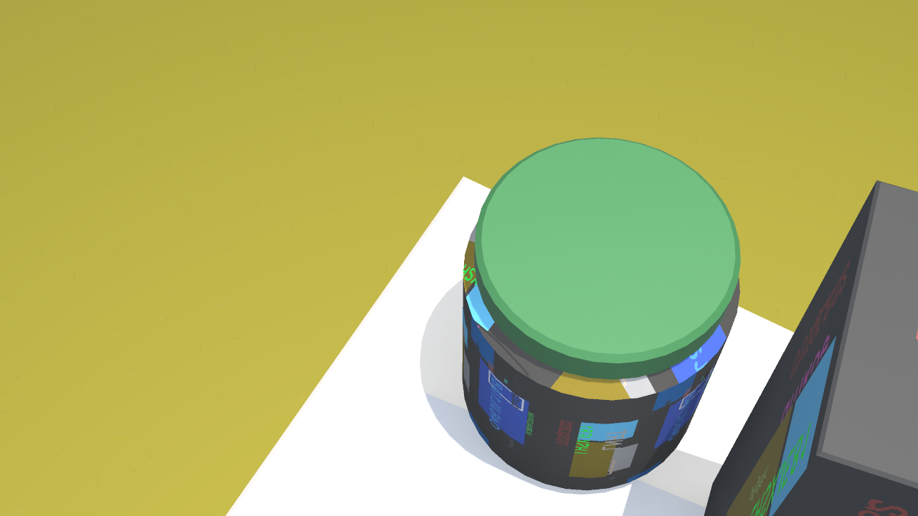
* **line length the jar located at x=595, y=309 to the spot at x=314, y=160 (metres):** 1.07
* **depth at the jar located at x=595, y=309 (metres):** 0.34
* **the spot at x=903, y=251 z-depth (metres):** 0.25
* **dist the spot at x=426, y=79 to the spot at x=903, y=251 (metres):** 1.23
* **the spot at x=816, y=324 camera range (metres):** 0.28
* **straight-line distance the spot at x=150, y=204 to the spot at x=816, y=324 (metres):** 1.16
